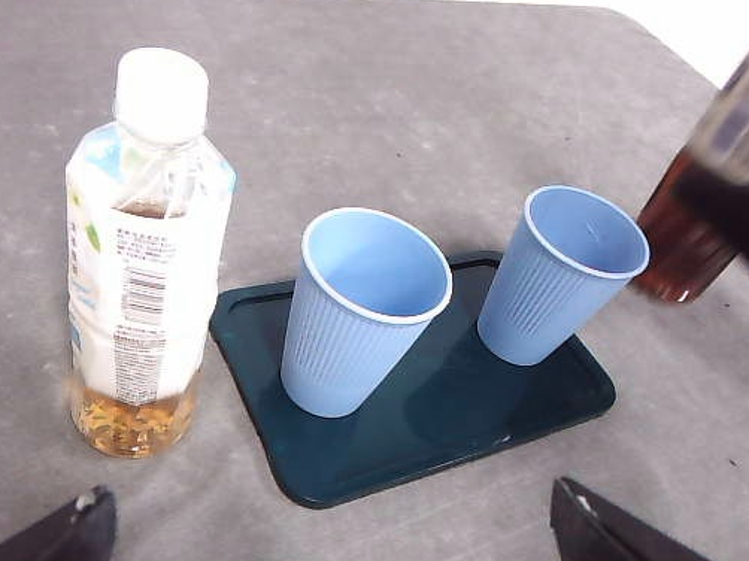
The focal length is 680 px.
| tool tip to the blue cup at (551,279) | 328 mm. |
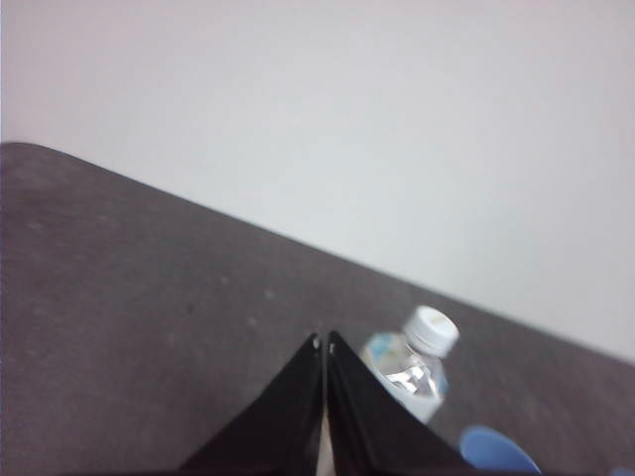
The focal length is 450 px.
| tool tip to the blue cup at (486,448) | 337 mm. |
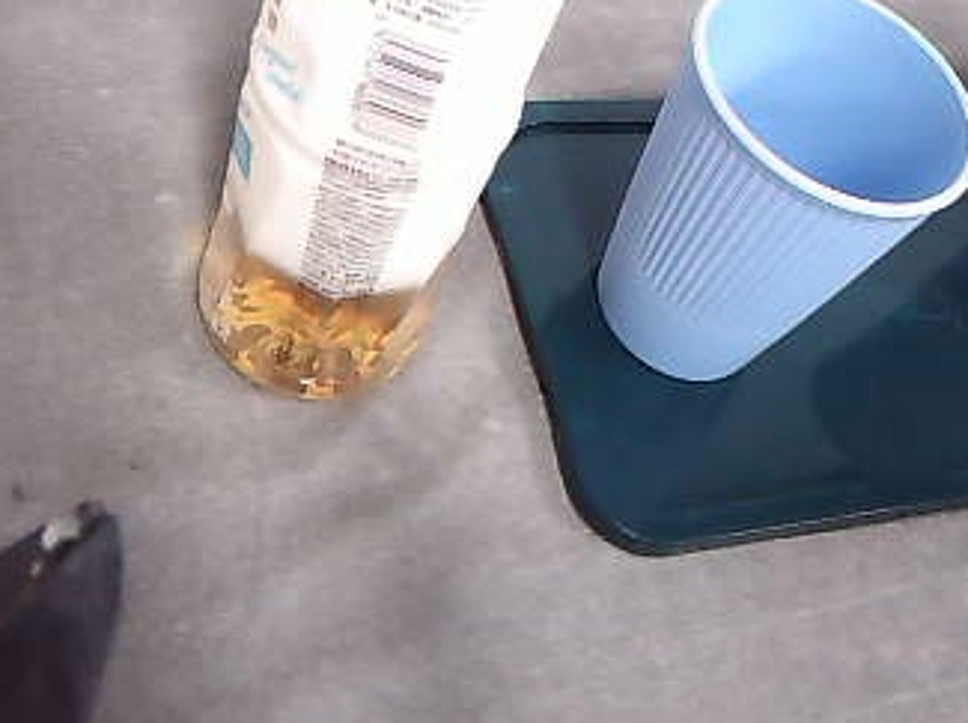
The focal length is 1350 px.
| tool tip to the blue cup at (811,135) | 298 mm. |
